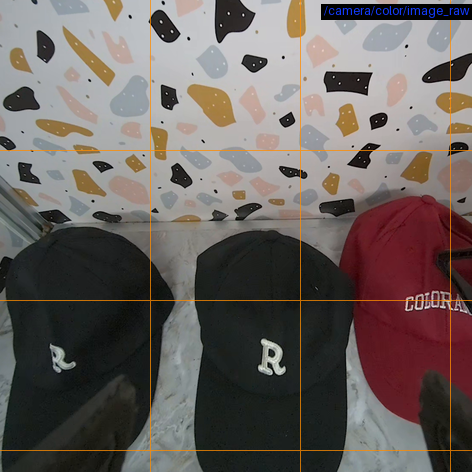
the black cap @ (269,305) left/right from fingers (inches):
left: 0.2
